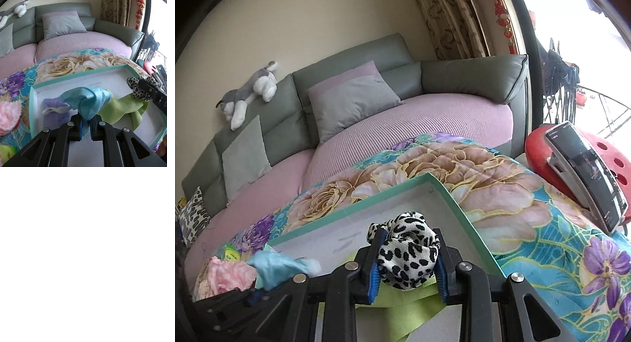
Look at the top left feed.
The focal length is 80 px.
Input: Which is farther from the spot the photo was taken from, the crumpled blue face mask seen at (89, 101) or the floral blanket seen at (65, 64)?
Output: The floral blanket
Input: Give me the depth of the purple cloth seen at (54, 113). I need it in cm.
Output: 13.9cm
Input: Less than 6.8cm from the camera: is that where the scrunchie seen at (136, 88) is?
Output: No
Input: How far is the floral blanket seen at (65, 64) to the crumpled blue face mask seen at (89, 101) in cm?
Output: 21.9cm
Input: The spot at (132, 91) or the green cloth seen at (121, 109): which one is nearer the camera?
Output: The green cloth seen at (121, 109)
